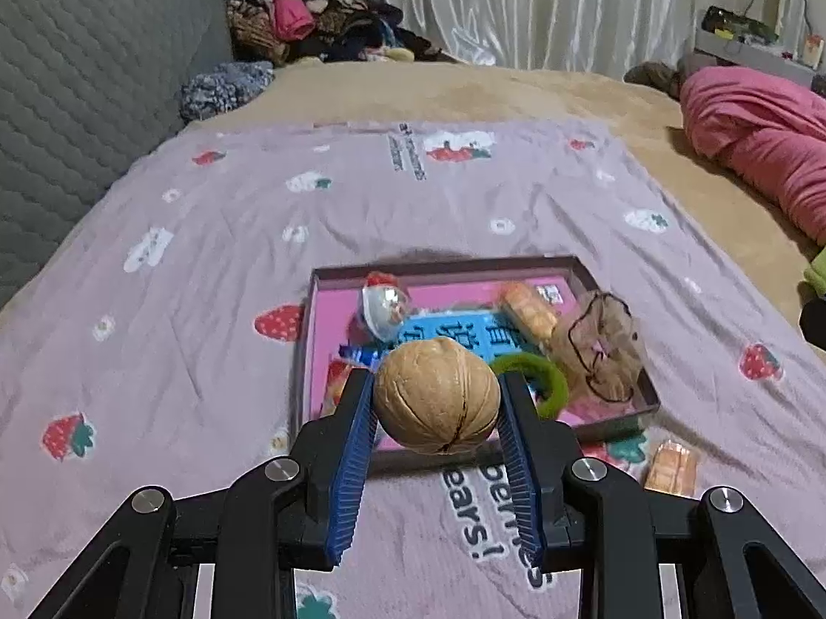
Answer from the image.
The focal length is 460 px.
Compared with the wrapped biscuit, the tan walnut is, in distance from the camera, closer.
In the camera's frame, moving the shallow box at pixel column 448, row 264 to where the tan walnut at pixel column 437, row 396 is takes 1 cm left, 3 cm down and 42 cm back.
